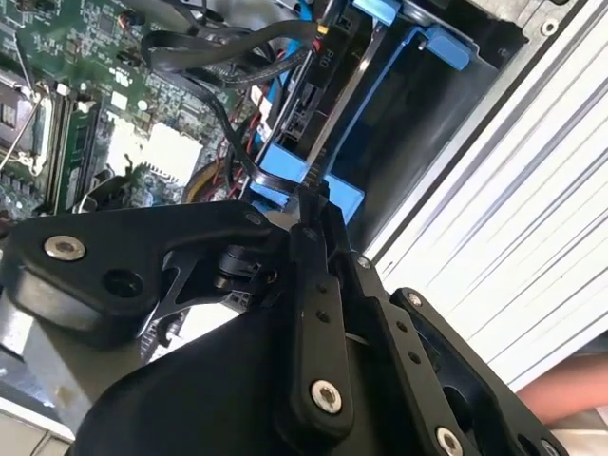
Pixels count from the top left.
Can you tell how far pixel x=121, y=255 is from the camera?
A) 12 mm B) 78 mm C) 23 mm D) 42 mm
B) 78 mm
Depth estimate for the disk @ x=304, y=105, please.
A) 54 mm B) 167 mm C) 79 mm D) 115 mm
B) 167 mm
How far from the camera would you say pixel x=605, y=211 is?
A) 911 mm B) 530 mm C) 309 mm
C) 309 mm
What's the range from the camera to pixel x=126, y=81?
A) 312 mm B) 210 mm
A) 312 mm
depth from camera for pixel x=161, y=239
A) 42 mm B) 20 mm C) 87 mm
C) 87 mm
